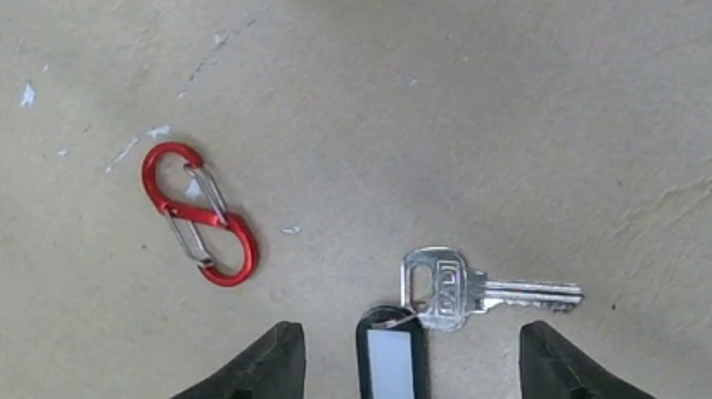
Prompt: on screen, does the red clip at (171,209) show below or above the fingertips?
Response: Above.

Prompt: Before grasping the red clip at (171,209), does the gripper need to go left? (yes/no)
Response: Yes.

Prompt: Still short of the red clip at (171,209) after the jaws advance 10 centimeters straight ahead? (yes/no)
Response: No.

